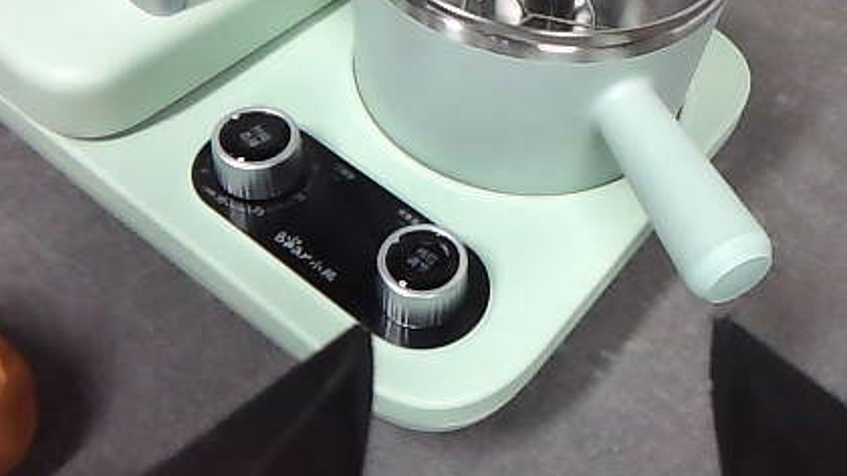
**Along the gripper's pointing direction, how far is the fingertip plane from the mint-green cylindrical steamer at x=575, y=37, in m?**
0.202 metres

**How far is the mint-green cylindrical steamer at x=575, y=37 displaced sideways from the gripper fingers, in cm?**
Right by 1.2 centimetres

